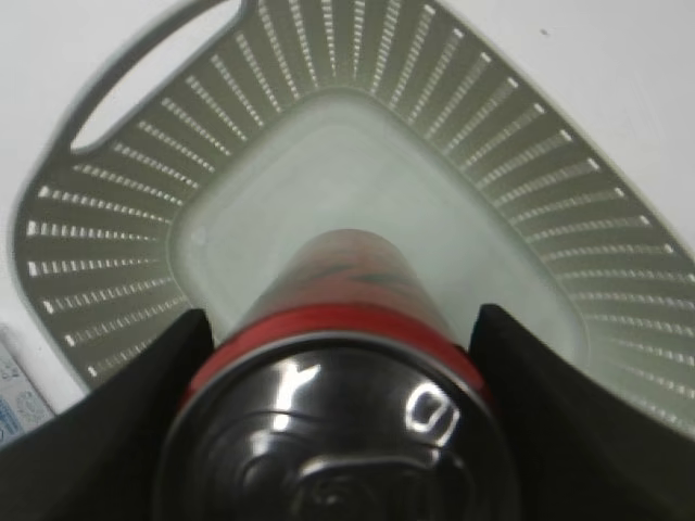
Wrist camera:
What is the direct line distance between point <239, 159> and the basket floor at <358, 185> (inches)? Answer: 2.1 inches.
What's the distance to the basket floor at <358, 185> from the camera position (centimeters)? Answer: 23.2 centimeters.
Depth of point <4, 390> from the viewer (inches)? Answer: 9.1 inches.
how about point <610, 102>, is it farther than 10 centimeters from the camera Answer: Yes.
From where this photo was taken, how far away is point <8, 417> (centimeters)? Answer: 22.6 centimeters.
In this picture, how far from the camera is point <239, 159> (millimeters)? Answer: 233 millimeters.
